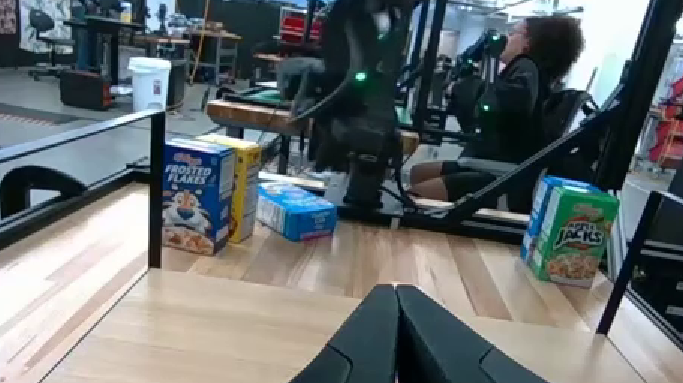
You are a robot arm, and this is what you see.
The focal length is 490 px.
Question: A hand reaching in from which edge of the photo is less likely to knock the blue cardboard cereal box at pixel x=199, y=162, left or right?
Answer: Right

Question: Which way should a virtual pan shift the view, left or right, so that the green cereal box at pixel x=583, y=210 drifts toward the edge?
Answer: Left

